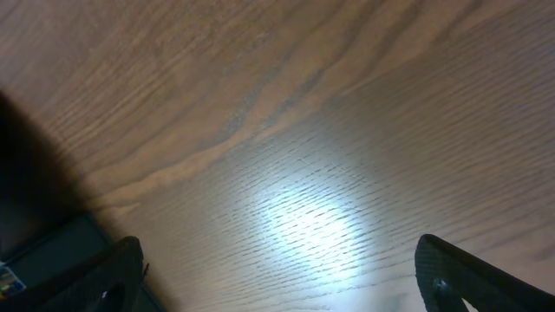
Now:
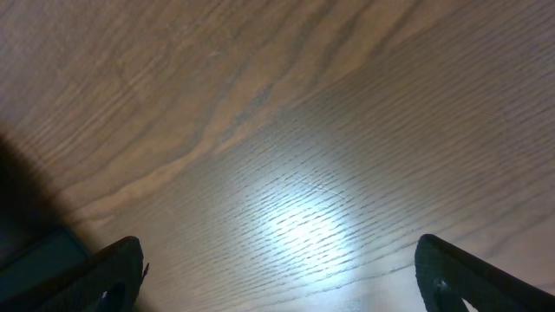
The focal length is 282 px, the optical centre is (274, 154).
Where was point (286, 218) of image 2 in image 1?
[324, 212]
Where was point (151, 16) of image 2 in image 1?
out of view
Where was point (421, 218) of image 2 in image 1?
[470, 217]
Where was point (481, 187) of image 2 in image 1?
[541, 186]
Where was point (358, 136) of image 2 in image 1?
[412, 128]
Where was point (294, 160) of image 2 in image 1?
[339, 151]
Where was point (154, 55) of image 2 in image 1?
[197, 35]
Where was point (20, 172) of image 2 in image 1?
[43, 154]
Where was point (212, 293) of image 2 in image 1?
[238, 286]
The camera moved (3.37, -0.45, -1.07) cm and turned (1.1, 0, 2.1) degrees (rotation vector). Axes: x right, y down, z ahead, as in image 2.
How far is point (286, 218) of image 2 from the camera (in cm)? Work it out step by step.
Same point in image 1: (324, 212)
Lens distortion: small
Corrected for the turn = (324, 212) rotated by (-1.1, 0, -2.1) degrees = (326, 216)
Disparity in x = 326 - 286 = 40 px
Pixels from centre = 326 - 274 = 52 px
Depth = (focal length · move right - pixels from centre · move ahead) / disparity = (282 · 3.37 - 52 · (-1.07)) / 40 = (950.34 - (-55.64)) / 40 = 1005.98 / 40 = 25.1 cm
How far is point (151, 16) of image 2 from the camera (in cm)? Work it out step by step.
Same point in image 1: out of view, so can't triangulate
Estimated depth ≈ 20.8 cm
